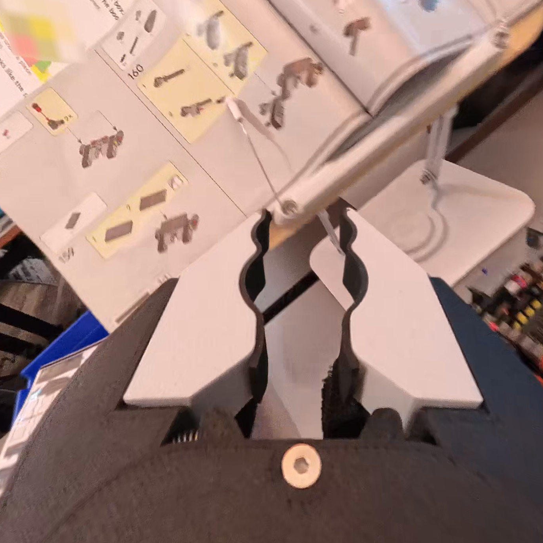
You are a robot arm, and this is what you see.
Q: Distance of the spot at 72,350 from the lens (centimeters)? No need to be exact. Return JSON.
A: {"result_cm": 49}
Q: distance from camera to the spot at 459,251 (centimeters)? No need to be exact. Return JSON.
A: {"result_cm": 31}
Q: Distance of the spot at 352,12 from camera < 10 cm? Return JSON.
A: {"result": false}
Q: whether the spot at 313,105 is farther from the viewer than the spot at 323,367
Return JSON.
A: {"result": false}
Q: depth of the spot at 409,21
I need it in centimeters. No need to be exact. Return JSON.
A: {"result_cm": 19}
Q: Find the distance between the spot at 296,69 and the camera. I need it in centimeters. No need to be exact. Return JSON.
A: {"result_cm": 21}
